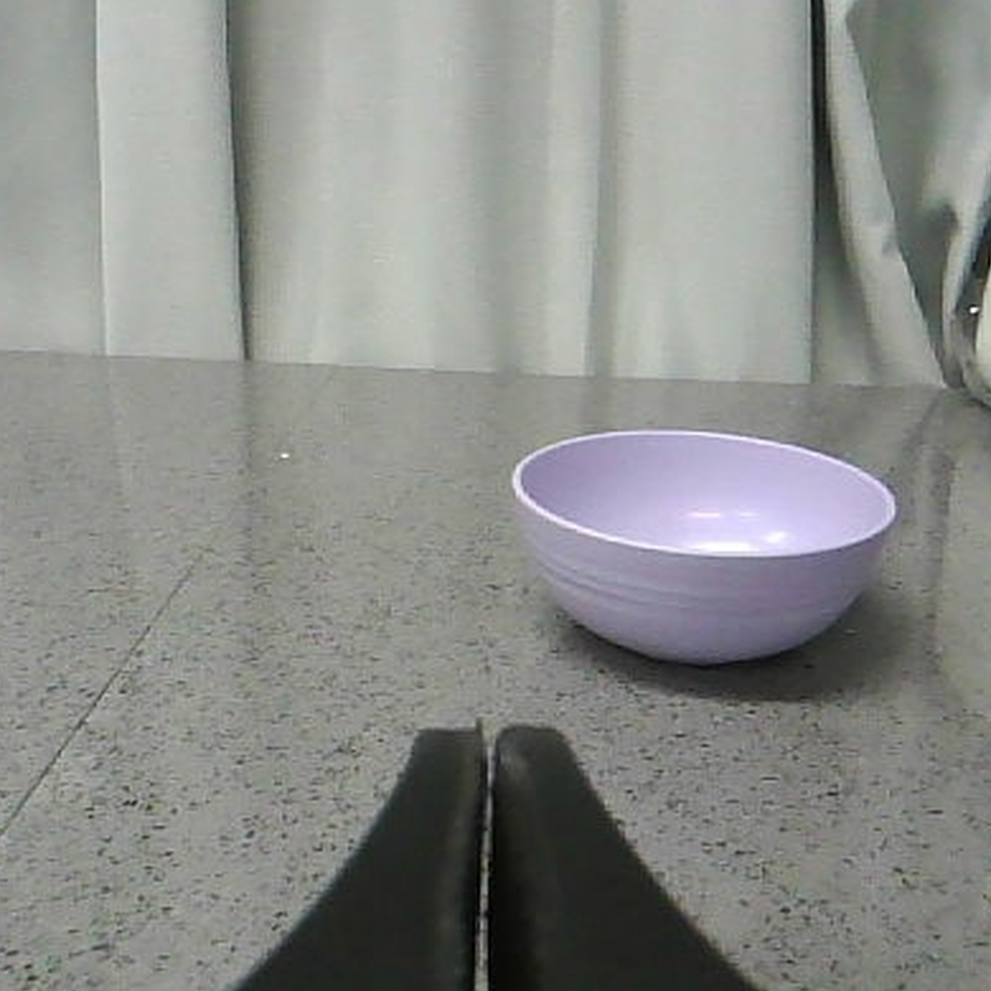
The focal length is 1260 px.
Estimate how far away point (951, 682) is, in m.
0.440
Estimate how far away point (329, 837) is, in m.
0.344
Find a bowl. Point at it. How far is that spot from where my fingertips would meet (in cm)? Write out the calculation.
Where the fingertips would meet: at (492, 819), depth ≈ 12.0 cm
Bowl: at (717, 514), depth ≈ 50.7 cm
Ahead = object depth - fingertip depth = 50.7 - 12.0 = 38.7 cm
Right of the fingertips ≈ 9.1 cm
Down from the fingertips ≈ -2.6 cm
Straight-line distance = √(ahead² + right² + down²) = √(38.7² + 9.1² + (-2.6)²) = 39.8 cm
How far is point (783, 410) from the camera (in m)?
0.775
